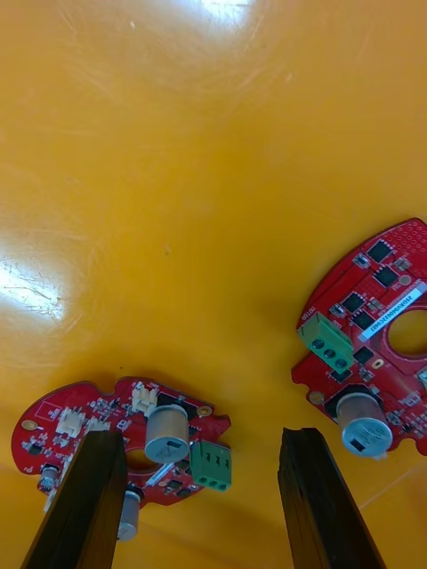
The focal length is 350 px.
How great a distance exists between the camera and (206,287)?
4.96 inches

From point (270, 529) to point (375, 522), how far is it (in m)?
0.052

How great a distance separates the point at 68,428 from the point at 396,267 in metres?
0.131

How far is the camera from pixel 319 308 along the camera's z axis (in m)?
0.123

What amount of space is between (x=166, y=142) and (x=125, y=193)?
21 millimetres

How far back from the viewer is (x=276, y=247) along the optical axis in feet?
0.388

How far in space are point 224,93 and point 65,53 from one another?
0.153 ft

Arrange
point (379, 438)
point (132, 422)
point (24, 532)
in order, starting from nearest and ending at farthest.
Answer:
point (379, 438), point (132, 422), point (24, 532)

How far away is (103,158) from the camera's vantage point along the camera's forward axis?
110mm

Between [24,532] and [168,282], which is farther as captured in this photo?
[24,532]

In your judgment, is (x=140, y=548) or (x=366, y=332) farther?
(x=140, y=548)

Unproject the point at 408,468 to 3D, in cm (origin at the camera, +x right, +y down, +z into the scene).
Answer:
(9.2, 8.6, 15.5)

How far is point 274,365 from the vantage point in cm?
13.8

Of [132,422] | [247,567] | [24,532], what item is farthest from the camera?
[247,567]

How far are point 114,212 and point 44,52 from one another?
0.049 metres

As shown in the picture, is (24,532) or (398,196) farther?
(24,532)

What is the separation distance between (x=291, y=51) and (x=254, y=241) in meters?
0.055

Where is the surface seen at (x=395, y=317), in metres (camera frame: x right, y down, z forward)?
(0.065, 0.014, 0.119)

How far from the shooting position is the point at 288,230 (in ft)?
0.379

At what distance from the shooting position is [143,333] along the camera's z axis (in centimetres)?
13.6

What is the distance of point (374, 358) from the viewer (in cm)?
12.5

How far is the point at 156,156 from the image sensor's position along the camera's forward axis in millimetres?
109

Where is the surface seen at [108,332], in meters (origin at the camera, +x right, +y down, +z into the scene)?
(-0.038, 0.022, 0.137)
